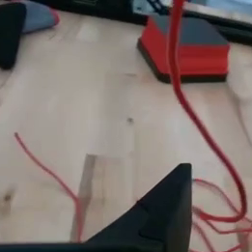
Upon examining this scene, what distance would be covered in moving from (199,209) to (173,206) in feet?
0.677

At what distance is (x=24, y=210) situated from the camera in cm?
25.5

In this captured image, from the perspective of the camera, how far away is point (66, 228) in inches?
9.64

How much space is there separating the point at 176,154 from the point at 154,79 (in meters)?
0.142

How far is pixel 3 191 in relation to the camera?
0.875 feet

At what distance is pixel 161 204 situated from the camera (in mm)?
74

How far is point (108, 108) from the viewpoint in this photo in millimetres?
363

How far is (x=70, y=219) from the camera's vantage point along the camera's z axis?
0.251 m

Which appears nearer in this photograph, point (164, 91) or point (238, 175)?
point (238, 175)

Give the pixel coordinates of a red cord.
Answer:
[195, 115]

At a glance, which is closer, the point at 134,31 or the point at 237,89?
the point at 237,89

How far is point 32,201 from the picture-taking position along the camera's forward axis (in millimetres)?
262

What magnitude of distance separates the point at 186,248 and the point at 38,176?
21.4 centimetres

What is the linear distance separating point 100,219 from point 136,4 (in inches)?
16.71

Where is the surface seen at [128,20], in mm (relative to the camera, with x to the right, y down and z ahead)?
(5, -183, 555)

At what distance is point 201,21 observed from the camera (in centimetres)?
47.2

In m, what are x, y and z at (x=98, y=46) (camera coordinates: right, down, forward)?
(-0.038, -0.115, 0.472)

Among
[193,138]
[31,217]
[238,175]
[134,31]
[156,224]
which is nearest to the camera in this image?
[156,224]
